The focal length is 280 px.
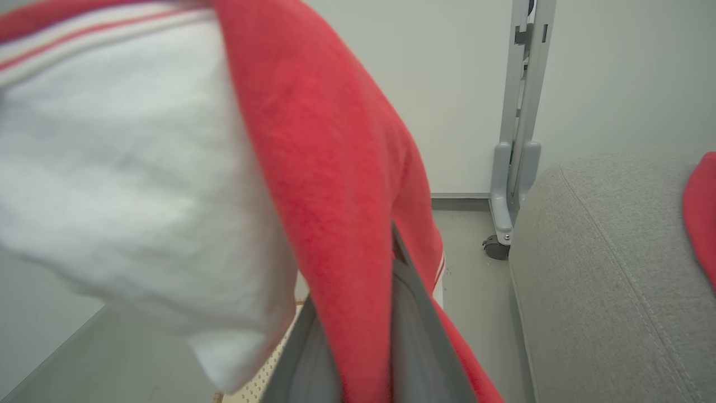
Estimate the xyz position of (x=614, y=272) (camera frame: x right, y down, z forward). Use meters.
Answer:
(0.247, 0.068, 0.253)

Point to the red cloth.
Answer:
(335, 168)

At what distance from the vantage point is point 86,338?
2.298 ft

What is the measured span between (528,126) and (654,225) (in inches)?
18.86

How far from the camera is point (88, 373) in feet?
2.015

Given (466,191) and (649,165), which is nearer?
(649,165)

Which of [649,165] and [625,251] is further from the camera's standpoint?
[649,165]

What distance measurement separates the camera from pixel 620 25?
0.517m

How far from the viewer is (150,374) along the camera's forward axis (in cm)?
59.1

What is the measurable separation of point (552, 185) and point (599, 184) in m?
0.065

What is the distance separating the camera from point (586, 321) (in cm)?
25.6

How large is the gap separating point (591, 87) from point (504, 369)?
62.2cm

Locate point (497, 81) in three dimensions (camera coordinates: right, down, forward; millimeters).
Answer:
(333, -283, 640)

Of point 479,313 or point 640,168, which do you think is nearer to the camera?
point 640,168

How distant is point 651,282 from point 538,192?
220 mm

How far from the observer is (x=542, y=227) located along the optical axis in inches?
15.02

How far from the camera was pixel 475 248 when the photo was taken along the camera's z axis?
726mm

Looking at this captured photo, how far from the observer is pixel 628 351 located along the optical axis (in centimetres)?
21.0
